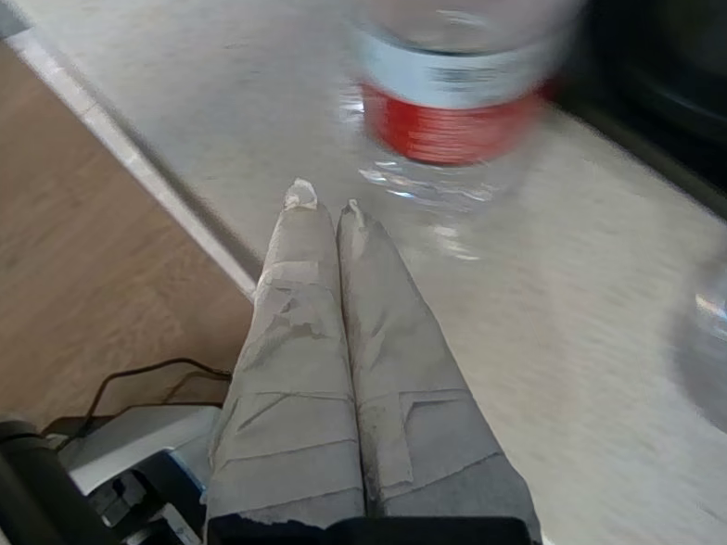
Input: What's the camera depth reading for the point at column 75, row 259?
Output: 113.5 centimeters
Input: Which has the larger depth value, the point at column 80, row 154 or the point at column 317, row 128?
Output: the point at column 80, row 154
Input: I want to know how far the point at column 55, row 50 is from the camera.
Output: 28.6 centimeters
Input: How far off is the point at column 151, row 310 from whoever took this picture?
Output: 109.8 centimeters
